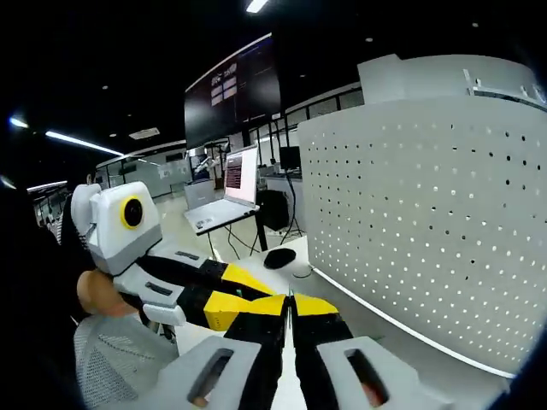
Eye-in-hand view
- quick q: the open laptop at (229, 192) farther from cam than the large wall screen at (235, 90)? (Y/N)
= Y
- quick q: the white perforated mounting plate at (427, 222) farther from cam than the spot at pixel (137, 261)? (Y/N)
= Y
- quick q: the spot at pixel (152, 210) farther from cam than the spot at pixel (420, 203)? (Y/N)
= N
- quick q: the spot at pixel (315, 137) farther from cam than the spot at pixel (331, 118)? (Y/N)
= Y
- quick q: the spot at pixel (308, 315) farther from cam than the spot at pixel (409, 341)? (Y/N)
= N
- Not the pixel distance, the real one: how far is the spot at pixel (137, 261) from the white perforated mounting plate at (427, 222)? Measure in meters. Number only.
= 0.326
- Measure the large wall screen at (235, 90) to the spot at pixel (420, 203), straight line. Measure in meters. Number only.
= 0.665
